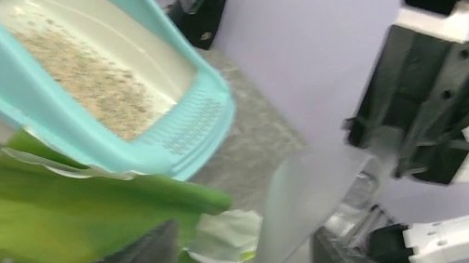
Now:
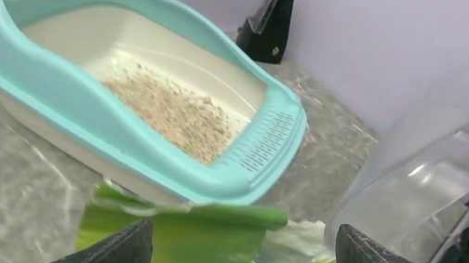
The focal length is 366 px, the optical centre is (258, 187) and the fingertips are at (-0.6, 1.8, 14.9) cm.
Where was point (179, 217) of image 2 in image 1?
[112, 187]
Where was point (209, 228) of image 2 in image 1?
[142, 205]
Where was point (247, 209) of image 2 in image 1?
[192, 187]
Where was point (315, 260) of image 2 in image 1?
[243, 252]
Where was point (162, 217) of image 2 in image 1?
[90, 185]
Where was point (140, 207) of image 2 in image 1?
[69, 170]
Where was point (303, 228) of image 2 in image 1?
[235, 216]
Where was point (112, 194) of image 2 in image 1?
[36, 148]
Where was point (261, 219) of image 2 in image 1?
[203, 200]
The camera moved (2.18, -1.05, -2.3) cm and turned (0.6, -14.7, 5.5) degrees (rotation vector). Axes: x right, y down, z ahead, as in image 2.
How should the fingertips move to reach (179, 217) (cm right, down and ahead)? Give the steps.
Match in image 1: (112, 187)
Lens distortion: small
Without the rotation = (112, 187) rotated by (-0.6, 14.7, -5.5) degrees = (213, 199)
Disparity in x = 213 - 179 = 34 px
Pixels from centre = 213 - 258 = -45 px
Depth = (focal length * move right - pixels from centre * move ahead) / disparity = (366 * 2.18 - (-45) * (-2.3)) / 34 = (797.88 - 103.5) / 34 = 694.38 / 34 = 20.4 cm
Right of the camera = (x - centre x) * depth / focal length = (179 - 258) * 20.4 / 366 = -4.4 cm
Down from the camera = (y - centre y) * depth / focal length = (217 - 187) * 20.4 / 366 = 1.7 cm
From the fingertips = (right, down, depth) - fingertips = (-4.4, 1.7, 20.4) - (-0.6, 1.8, 14.9) = (-3.8, -0.1, 5.5) cm
If I closed now, would that point be between the fingertips? no
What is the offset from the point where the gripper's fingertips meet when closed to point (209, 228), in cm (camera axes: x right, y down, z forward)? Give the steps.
Match in image 1: (142, 205)
Lens distortion: small
Without the rotation = (142, 205) rotated by (-0.6, 14.7, -5.5) degrees = (242, 214)
Disparity in x = 242 - 209 = 33 px
Pixels from centre = 242 - 258 = -16 px
Depth = (focal length * move right - pixels from centre * move ahead) / disparity = (366 * 2.18 - (-16) * (-2.3)) / 33 = (797.88 - 36.8) / 33 = 761.08 / 33 = 23.1 cm
Right of the camera = (x - centre x) * depth / focal length = (209 - 258) * 23.1 / 366 = -3.1 cm
Down from the camera = (y - centre y) * depth / focal length = (228 - 187) * 23.1 / 366 = 2.6 cm
From the fingertips = (right, down, depth) - fingertips = (-3.1, 2.6, 23.1) - (-0.6, 1.8, 14.9) = (-2.5, 0.8, 8.2) cm
If I closed now, would that point be between the fingertips? no
